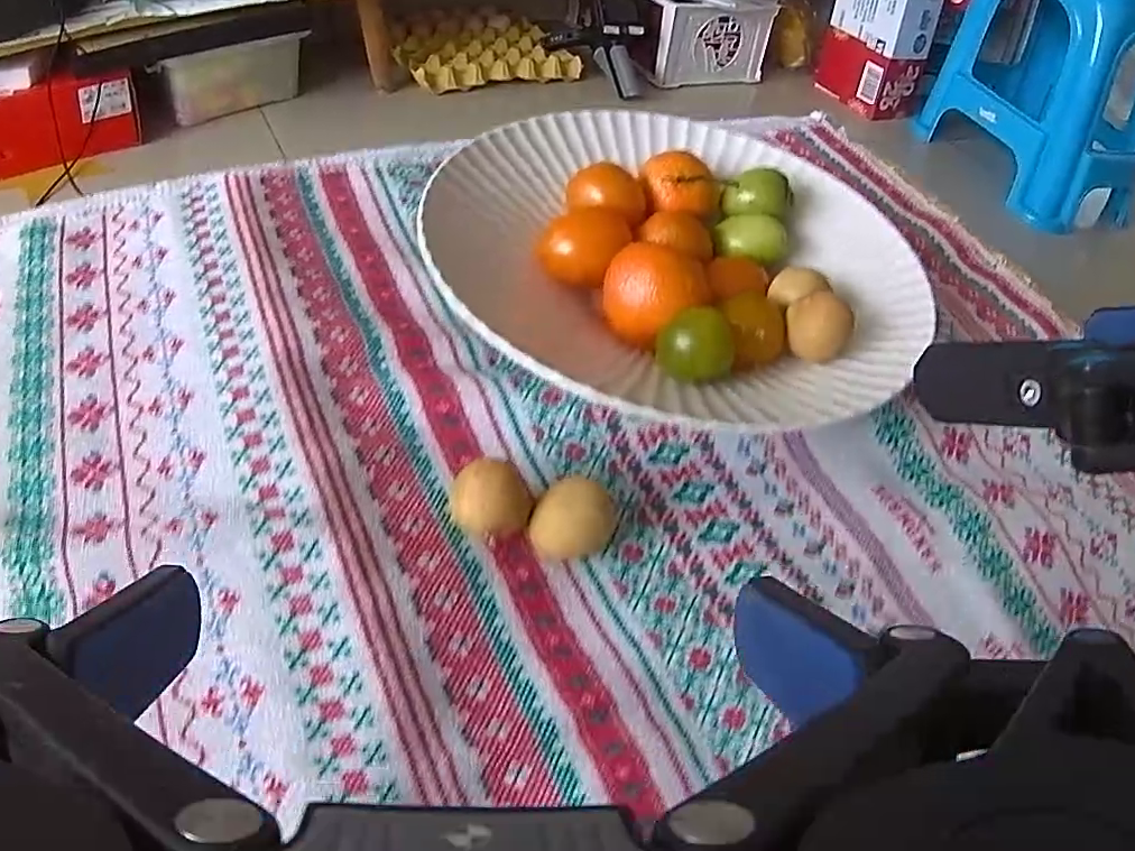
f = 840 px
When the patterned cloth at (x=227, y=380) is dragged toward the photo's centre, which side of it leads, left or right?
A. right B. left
A.
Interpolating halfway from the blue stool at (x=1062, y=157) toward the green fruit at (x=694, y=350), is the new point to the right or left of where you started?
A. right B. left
B.
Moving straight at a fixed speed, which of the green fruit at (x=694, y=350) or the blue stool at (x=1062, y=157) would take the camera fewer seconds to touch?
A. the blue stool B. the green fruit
B.
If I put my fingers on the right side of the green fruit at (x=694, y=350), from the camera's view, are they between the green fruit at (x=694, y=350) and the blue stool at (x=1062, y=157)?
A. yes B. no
A.
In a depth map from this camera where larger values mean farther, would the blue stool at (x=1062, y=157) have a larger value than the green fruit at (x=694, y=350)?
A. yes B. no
A.
